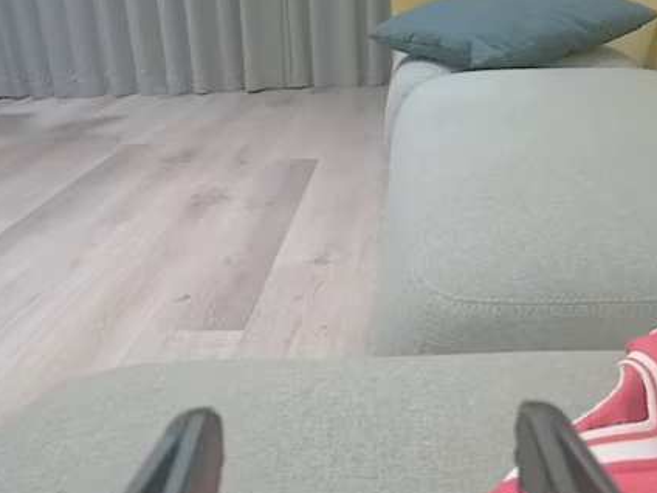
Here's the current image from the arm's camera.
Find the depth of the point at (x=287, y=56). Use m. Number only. 3.73
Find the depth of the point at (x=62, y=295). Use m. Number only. 1.52
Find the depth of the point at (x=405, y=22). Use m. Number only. 1.82
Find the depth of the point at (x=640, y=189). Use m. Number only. 0.73
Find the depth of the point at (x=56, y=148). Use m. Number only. 2.79
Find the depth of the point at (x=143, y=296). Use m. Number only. 1.49
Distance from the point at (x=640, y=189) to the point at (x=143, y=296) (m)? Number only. 1.02
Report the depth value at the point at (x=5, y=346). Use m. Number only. 1.32
